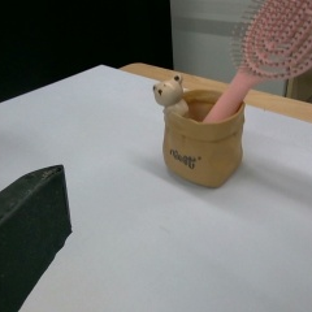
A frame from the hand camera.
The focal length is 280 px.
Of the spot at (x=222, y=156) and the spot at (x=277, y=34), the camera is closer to the spot at (x=277, y=34).
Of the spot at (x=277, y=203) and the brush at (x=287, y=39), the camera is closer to the brush at (x=287, y=39).
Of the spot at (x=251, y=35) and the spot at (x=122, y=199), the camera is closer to the spot at (x=251, y=35).
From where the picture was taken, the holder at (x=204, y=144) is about 25.1 centimetres away.
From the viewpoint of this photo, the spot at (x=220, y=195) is 27.3 centimetres away.
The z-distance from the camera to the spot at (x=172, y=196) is 28.1 centimetres.
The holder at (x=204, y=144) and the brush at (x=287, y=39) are 11.0 centimetres apart.
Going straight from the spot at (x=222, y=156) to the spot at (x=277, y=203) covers 6.7 centimetres.
